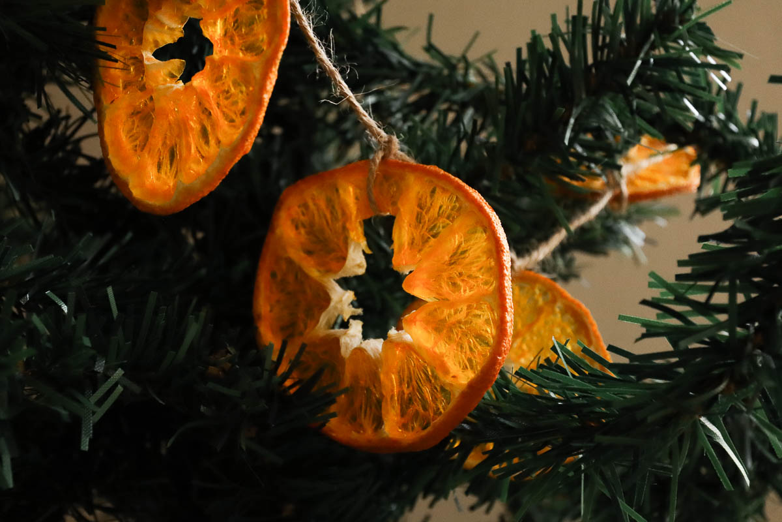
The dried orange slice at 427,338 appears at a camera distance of 22.1 cm.
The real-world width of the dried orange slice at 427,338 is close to 6.6 cm.
